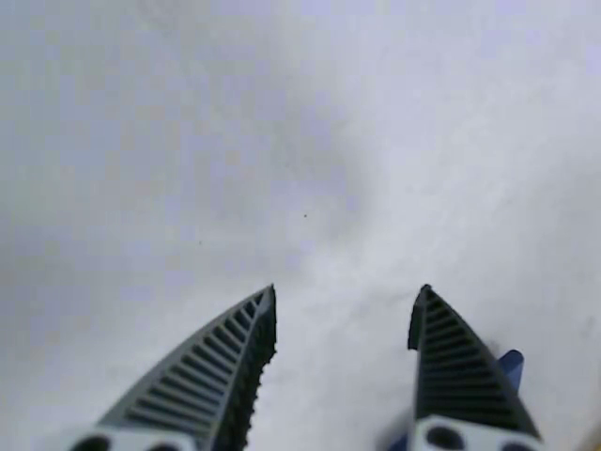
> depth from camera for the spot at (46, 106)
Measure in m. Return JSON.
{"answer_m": 0.129}
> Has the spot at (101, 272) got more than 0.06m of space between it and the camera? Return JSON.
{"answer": true}
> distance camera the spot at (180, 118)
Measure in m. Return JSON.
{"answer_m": 0.134}
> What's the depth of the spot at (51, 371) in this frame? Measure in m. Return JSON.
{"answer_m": 0.134}
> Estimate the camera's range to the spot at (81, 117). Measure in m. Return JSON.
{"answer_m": 0.130}
